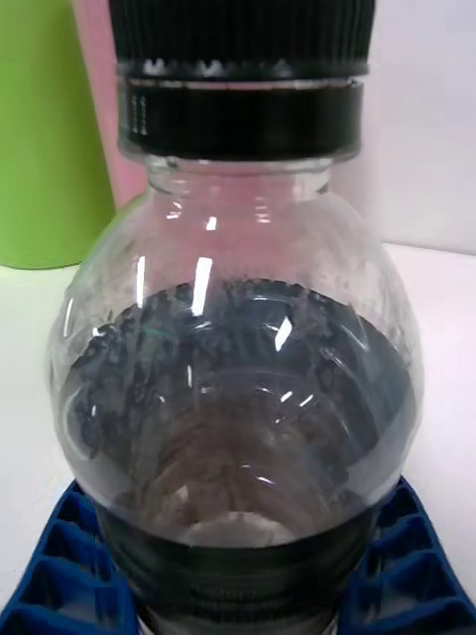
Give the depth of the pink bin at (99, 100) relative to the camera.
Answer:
0.227m
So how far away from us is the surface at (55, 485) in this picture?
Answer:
0.185m
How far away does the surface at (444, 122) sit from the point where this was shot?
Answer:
0.324m
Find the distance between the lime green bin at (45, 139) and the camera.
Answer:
0.304m
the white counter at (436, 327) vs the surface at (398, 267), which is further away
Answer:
the surface at (398, 267)
